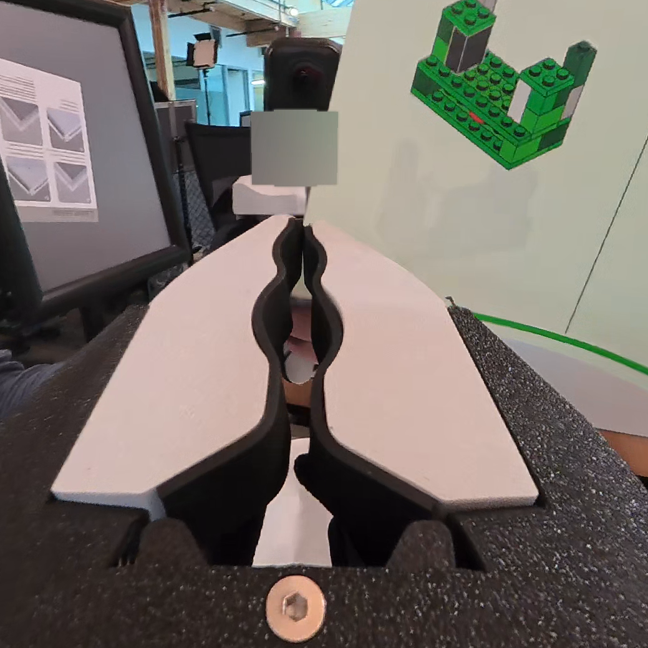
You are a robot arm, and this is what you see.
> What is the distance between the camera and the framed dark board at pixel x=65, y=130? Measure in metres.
0.469
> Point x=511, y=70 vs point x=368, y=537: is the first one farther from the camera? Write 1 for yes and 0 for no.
1
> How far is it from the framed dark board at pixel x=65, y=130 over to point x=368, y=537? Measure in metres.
0.525
